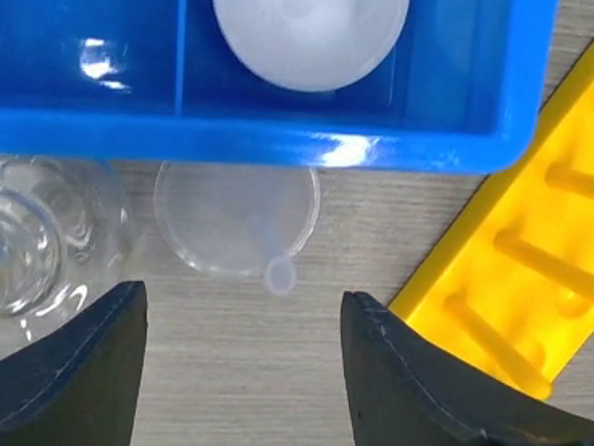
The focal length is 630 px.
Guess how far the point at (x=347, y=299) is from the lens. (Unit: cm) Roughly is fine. Approx. 14 centimetres.
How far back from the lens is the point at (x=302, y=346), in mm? Approx. 263 millimetres.
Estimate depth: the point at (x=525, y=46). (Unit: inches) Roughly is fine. Approx. 6 inches.
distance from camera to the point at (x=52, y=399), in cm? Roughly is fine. Approx. 8 centimetres.
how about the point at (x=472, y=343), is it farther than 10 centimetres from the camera Yes.
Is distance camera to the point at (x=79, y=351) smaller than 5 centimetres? No.
